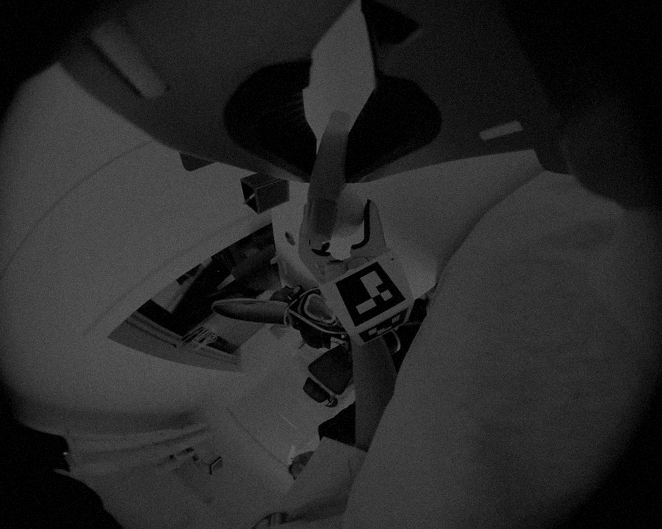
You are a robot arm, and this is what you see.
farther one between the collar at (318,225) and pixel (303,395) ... pixel (303,395)
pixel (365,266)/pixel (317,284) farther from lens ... pixel (317,284)
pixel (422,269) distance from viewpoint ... 0.313 m
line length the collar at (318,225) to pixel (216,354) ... 2.062 m
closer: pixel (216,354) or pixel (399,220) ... pixel (399,220)
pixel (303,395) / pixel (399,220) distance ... 2.543 m
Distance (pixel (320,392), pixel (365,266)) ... 1.881 m
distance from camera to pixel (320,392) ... 1.417 m
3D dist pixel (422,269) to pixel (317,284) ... 0.463 m
